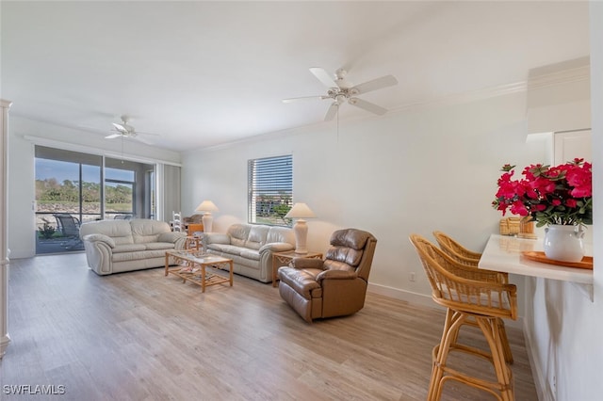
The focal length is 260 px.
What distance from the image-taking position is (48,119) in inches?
207

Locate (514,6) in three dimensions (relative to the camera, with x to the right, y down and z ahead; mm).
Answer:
(1596, -1455, 1966)

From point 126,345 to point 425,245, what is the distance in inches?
108

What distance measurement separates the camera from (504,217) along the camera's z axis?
3.11 meters

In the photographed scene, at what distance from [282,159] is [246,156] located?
1.11 meters

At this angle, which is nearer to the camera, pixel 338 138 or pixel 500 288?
pixel 500 288

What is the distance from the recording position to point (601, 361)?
33.7 inches

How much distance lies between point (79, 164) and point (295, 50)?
6396mm

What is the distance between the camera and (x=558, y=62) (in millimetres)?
2652

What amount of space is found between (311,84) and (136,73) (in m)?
2.11

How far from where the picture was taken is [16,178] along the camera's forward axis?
17.5 ft

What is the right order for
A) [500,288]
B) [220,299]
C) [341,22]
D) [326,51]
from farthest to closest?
1. [220,299]
2. [326,51]
3. [341,22]
4. [500,288]

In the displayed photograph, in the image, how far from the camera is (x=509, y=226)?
300cm

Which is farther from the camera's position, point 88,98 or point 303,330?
point 88,98

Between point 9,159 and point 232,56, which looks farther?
point 9,159

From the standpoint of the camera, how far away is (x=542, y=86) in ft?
9.23

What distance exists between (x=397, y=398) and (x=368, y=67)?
3.02 m

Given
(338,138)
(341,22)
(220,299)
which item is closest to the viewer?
(341,22)

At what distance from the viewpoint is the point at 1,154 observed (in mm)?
2219

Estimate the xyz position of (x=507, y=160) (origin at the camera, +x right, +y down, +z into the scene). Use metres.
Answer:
(2.45, -0.48, 3.13)

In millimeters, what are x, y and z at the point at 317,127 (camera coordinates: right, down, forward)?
(308, -1362, 4902)

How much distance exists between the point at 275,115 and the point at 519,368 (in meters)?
4.31

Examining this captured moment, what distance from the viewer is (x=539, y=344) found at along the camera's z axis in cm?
207
